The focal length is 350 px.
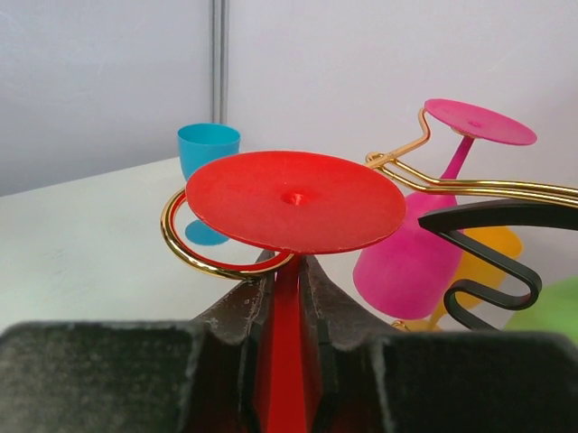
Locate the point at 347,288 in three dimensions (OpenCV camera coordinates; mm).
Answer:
(77, 101, 495)

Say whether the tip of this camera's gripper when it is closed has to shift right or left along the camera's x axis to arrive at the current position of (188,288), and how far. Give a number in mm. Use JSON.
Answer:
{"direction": "left", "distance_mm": 133}

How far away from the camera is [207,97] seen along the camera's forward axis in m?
0.844

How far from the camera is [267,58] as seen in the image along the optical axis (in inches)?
28.18

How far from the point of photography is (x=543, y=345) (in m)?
0.033

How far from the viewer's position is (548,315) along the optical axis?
0.227 metres

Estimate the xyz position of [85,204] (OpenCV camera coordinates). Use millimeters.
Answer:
(-349, -20, 592)

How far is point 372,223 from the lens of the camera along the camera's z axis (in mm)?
105

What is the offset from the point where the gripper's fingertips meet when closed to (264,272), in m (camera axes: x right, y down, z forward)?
(-0.007, 0.001, -0.040)

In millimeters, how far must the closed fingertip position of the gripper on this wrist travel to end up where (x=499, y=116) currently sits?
202

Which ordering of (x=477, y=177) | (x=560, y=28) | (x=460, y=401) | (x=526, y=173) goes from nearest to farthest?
(x=460, y=401), (x=560, y=28), (x=526, y=173), (x=477, y=177)

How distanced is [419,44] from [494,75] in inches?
4.46

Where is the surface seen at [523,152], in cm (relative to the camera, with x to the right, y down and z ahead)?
(30.1, -8.4, 45.4)

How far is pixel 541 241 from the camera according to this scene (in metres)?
0.476

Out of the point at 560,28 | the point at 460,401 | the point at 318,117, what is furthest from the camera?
the point at 318,117

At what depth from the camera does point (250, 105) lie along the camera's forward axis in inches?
31.50

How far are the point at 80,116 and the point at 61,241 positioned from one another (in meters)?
0.290

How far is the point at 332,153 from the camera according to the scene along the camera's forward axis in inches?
26.74

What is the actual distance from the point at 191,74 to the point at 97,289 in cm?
54.1

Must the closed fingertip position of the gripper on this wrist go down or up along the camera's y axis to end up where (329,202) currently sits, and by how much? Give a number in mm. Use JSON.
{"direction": "up", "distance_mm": 21}

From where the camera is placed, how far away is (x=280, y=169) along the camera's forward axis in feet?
0.428

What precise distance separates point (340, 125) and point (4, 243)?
554 millimetres

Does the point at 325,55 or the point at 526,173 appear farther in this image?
the point at 325,55

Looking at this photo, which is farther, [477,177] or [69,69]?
[69,69]

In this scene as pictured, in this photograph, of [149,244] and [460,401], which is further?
[149,244]

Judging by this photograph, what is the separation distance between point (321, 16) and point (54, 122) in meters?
0.517
